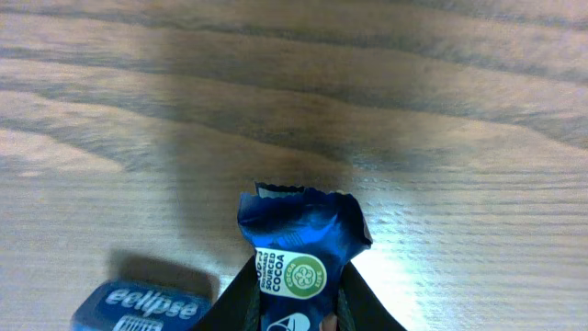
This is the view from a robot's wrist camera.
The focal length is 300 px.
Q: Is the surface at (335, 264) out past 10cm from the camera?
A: no
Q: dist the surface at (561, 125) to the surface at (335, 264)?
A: 8.5cm
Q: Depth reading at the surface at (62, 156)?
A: 9.7cm
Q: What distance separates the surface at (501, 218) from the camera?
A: 10.1cm
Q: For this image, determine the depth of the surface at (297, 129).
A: 9.4cm
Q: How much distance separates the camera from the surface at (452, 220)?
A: 10.2cm
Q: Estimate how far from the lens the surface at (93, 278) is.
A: 10.9cm
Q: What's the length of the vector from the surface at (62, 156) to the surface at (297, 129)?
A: 7.8cm
